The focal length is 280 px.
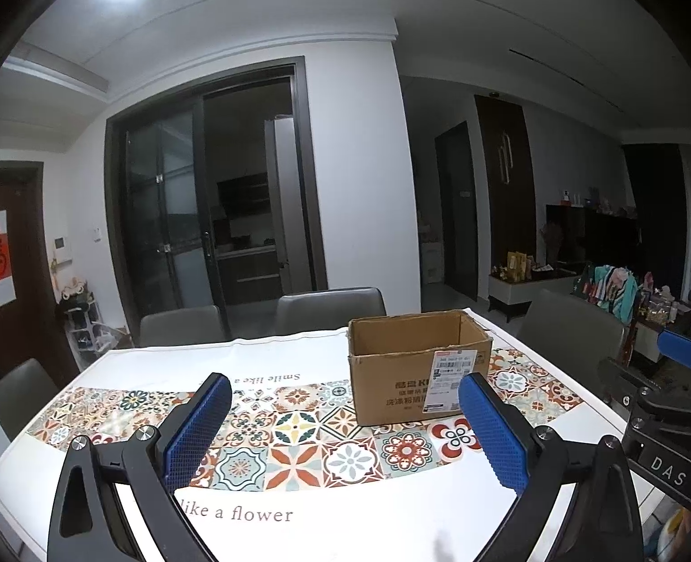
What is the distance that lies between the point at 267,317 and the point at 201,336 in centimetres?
229.9

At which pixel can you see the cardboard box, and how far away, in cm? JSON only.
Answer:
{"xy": [416, 363], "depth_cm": 39.5}

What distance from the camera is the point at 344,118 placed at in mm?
1460

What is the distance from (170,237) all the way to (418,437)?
1892 millimetres

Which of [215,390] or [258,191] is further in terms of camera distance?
[258,191]

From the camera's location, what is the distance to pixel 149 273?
5.415ft

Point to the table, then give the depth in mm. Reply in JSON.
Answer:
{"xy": [357, 520], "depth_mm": 252}

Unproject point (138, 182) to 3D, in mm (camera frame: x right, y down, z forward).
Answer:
(-1492, -739, 1491)

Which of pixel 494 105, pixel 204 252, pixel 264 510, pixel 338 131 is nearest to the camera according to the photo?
pixel 264 510

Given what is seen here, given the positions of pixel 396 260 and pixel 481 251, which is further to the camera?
pixel 481 251

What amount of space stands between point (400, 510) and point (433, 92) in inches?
128.31

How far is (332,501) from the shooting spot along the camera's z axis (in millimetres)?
287

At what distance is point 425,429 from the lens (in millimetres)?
410

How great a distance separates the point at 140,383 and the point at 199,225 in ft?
4.13

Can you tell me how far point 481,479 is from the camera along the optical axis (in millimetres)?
281

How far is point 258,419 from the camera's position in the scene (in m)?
0.47

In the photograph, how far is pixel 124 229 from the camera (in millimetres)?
1548

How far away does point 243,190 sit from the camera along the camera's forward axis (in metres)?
3.43

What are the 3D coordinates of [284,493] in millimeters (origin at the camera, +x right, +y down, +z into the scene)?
(-88, 301, 301)
